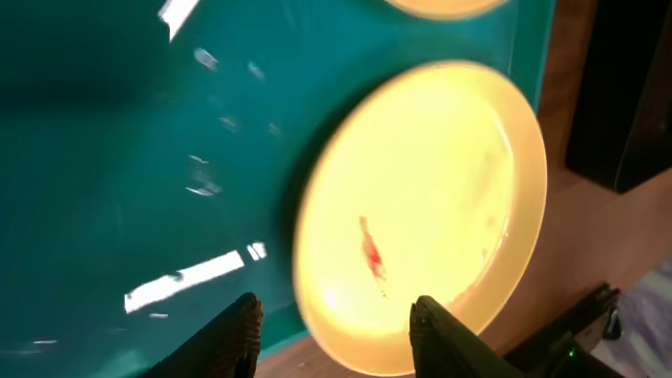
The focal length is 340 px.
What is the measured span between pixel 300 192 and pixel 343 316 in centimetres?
8.1

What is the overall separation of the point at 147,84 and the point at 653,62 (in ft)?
1.028

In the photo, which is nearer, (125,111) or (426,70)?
(125,111)

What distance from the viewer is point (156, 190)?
14.1 cm

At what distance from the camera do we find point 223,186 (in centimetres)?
15.4

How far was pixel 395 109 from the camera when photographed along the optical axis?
175 millimetres

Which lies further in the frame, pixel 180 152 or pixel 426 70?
pixel 426 70

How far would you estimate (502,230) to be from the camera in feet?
0.828

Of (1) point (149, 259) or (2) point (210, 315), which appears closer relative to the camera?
(1) point (149, 259)

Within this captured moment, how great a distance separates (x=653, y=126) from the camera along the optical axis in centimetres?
35.1

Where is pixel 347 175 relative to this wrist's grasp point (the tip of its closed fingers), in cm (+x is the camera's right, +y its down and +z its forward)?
(0.6, -4.1, 8.0)

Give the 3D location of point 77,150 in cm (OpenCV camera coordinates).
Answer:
(-9.5, -1.4, 12.3)

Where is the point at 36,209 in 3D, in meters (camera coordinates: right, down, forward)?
(-0.110, 0.007, 0.123)

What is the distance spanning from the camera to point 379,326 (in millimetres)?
220

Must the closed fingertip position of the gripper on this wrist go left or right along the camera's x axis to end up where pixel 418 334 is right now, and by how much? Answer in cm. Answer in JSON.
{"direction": "right", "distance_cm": 2.2}

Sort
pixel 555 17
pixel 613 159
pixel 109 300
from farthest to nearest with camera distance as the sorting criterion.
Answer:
pixel 613 159, pixel 555 17, pixel 109 300

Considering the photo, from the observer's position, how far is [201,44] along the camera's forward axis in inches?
5.14

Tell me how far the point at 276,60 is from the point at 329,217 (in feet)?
0.261

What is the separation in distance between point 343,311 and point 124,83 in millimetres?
157

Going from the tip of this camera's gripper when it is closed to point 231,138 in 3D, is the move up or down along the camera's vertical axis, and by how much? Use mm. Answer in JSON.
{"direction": "up", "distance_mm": 56}

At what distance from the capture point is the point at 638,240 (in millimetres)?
469

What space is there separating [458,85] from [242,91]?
113 millimetres

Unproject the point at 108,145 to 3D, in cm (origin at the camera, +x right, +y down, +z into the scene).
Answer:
(-8.6, -1.7, 12.7)

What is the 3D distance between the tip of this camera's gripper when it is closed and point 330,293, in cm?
9.9

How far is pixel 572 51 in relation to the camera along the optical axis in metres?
0.252

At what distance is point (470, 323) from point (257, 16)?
0.783 ft

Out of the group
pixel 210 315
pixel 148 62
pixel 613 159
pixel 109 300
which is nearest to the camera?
pixel 148 62
